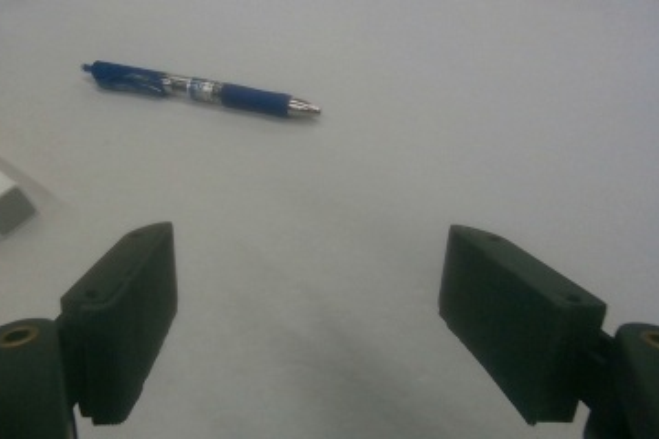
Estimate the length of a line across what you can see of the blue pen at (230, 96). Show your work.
Actual size ≈ 13.8 cm
Edge pixels: (89, 72), (320, 112)
Size in the image = √((320 - 89)² + (112 - 72)²) = 234 px
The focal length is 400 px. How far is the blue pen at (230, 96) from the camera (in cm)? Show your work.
Depth = focal length × actual size / size in the image = 400 × 13.8 / 234 = 23.6 cm
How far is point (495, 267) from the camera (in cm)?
7.9
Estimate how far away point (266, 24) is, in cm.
26.9
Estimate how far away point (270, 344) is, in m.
0.141
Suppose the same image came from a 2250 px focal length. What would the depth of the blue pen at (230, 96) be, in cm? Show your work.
Depth = focal length × actual size / size in the image = 2250 × 13.8 / 234 = 132.7 cm
